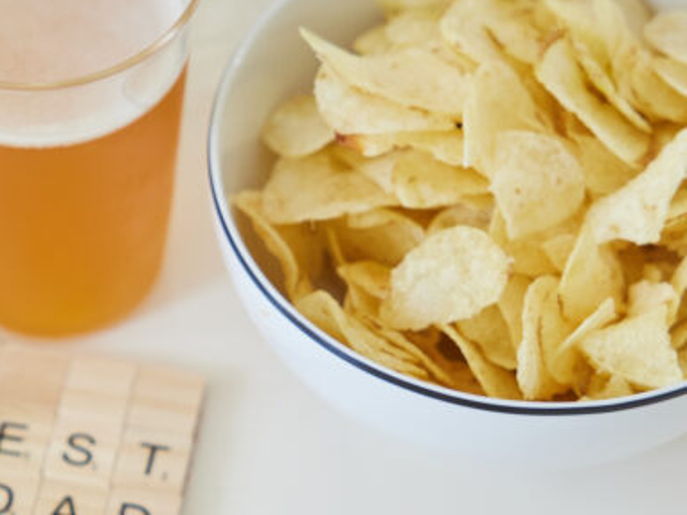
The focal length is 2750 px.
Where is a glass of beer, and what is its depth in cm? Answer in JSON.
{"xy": [44, 65], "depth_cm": 72.2}
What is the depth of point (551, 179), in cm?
71.0
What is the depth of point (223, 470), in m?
0.76
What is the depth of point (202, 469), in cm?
75.6
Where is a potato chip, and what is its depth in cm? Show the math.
Location: (396, 76)
Endpoints: (301, 36), (463, 96)
Span in the image = sqrt((463 - 301)^2 + (96 - 36)^2) = 173 px
Physical span ≈ 4.5 cm
Distance from the camera = focal length * physical span / span in the image = 2750 * 4.5 / 173 = 71.5 cm
